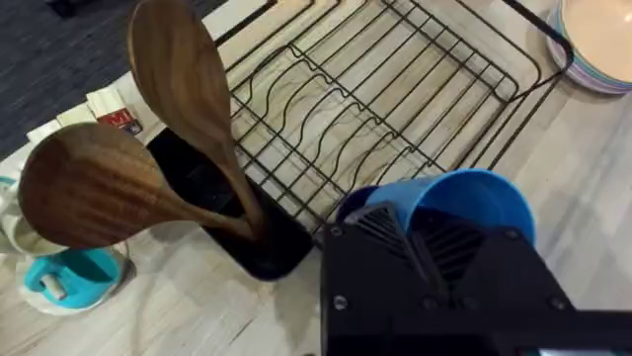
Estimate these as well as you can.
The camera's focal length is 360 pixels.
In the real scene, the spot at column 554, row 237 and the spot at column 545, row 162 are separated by 4.1 inches, point to point.
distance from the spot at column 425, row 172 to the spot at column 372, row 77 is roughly 5.9 inches
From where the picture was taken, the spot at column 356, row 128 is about 18.5 inches away.
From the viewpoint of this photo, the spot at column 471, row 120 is 19.6 inches away.
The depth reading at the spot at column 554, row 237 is 18.2 inches.
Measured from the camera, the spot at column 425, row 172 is 18.3 inches away.
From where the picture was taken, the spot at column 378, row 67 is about 19.8 inches away.
